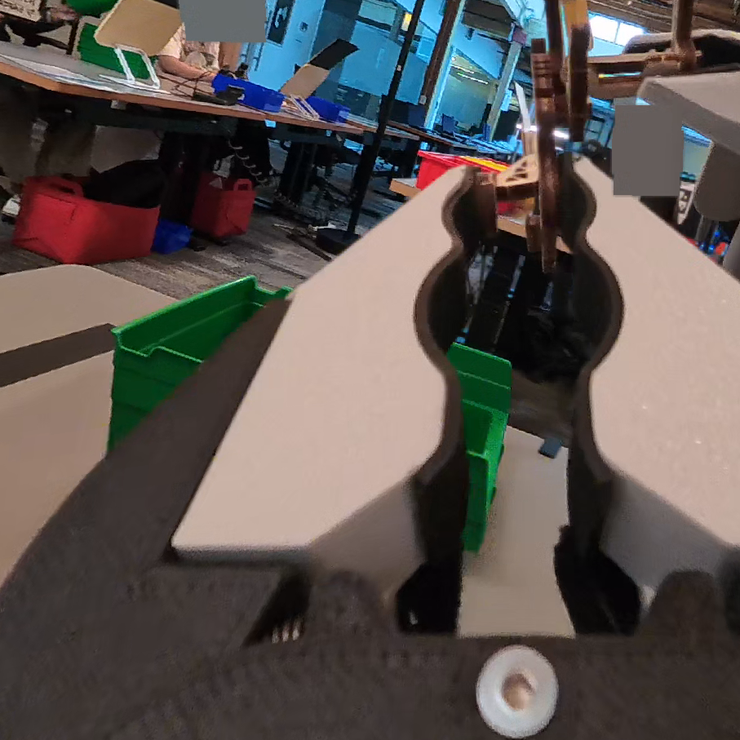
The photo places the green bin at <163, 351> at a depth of 506 mm.
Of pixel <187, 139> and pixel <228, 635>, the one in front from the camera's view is pixel <228, 635>.
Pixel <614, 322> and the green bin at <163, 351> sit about 453 mm from each other.
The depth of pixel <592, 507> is 73 mm.
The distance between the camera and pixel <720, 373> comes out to 75 mm.
